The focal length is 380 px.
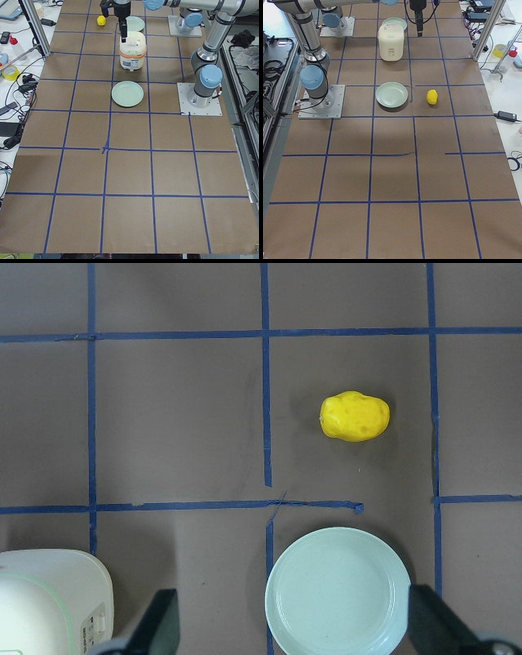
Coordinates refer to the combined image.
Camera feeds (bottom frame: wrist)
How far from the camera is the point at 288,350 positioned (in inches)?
20.89

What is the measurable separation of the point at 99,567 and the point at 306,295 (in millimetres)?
463

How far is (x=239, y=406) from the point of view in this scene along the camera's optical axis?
0.529m

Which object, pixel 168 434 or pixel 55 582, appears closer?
pixel 55 582

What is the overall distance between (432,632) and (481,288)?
1.860 feet

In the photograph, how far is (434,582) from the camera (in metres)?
0.532

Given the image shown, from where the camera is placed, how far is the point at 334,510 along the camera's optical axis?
53.1cm

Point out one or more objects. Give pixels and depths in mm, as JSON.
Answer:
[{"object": "cooker", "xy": [49, 598], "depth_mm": 367}]

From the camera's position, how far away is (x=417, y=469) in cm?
53.2

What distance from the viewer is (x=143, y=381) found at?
52.8 cm

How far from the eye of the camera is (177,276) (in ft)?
1.736

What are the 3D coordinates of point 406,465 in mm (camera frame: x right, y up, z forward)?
(197, -13, 532)

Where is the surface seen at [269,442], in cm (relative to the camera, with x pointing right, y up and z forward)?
(0.5, 1.9, 53.0)

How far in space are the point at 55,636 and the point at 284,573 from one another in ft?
0.905

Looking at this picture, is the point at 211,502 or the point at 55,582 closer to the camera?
the point at 55,582

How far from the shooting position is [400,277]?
0.534 m

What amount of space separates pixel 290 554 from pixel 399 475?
19.0cm
